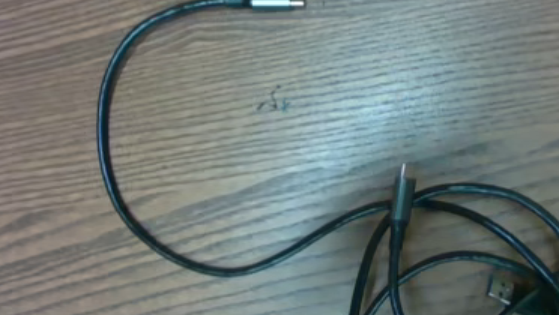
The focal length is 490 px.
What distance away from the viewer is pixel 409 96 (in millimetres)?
261

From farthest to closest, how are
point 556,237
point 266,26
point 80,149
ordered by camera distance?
point 80,149, point 266,26, point 556,237

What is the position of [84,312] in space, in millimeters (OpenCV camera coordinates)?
(-117, 95, 307)

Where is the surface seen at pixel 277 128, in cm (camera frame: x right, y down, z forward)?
(0.0, -1.6, 27.9)

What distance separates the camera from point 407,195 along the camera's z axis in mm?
232

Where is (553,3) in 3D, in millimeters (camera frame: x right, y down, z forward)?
(144, -81, 244)

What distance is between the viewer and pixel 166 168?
29.4 cm

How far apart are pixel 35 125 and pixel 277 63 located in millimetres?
152

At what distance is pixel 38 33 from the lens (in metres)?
0.313

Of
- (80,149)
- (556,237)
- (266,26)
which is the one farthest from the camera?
(80,149)

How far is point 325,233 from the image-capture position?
0.888 ft

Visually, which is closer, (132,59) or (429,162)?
(429,162)

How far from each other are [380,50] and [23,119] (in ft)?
0.711

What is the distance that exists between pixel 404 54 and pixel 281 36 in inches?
2.72

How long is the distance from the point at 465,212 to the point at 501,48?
89mm

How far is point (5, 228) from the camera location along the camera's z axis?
319 mm

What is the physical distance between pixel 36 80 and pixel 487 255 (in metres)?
0.280

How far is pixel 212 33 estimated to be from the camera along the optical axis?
0.945 ft

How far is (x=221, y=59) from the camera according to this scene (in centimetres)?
28.7

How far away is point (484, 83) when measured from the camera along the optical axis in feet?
0.827

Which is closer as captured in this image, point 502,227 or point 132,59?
point 502,227

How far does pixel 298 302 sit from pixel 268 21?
15.9 centimetres
